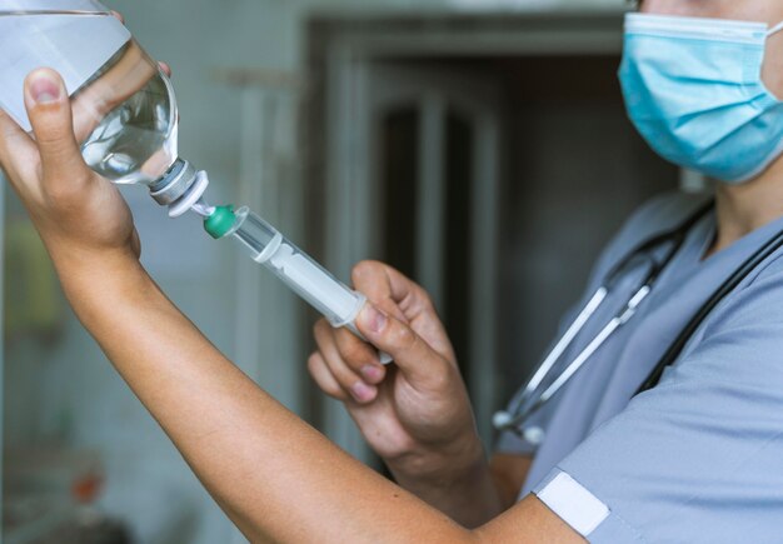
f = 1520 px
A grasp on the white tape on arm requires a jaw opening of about 0.1 feet.
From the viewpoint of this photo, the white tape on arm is 4.2 feet away.
